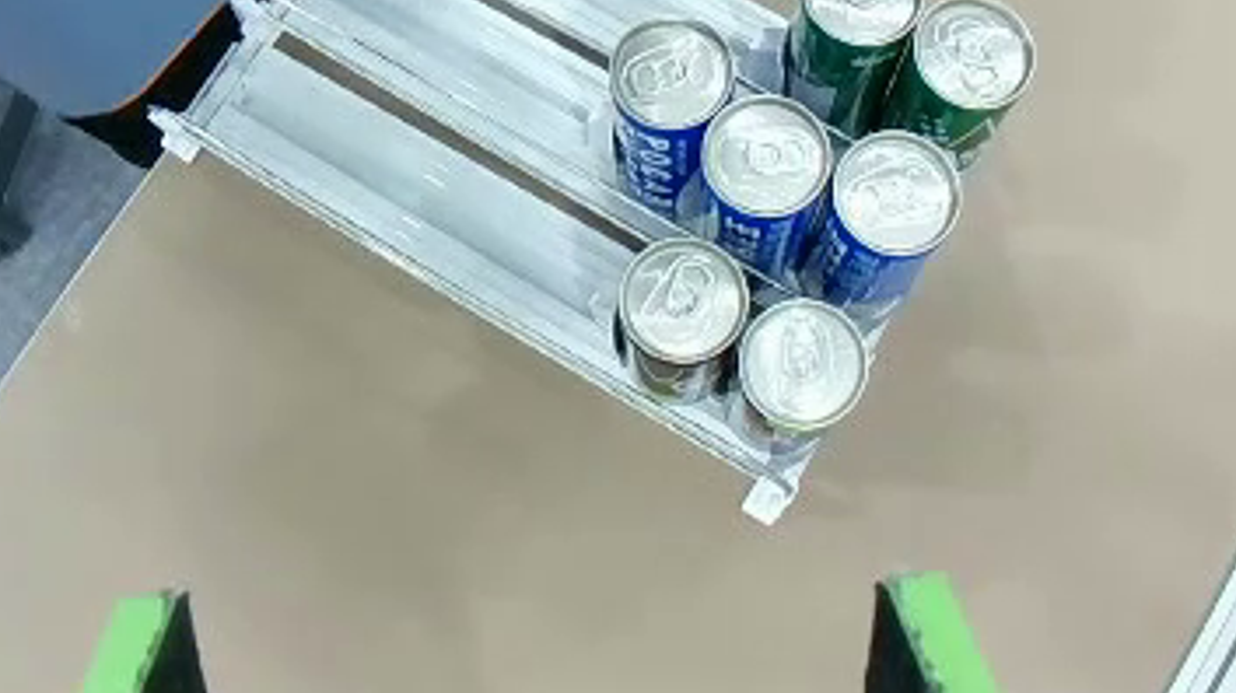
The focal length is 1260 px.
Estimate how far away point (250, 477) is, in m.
0.622
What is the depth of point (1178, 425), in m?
0.582
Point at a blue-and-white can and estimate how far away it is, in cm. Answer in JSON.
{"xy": [894, 197], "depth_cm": 48.3}
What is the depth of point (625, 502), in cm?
60.2
